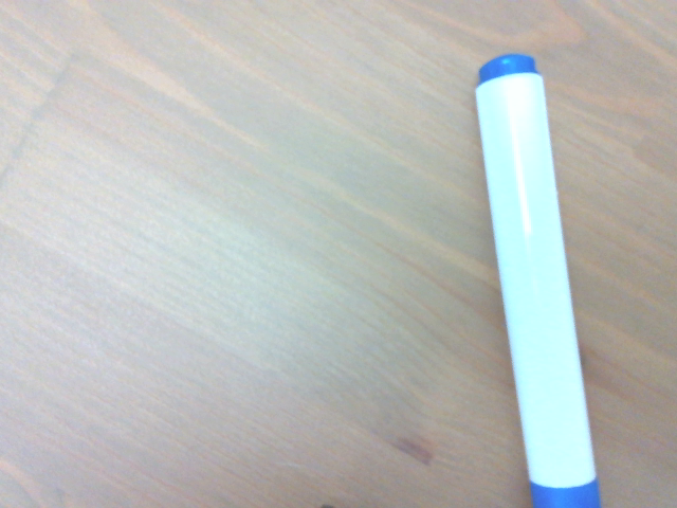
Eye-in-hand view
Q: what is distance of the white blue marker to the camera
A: 0.142 metres
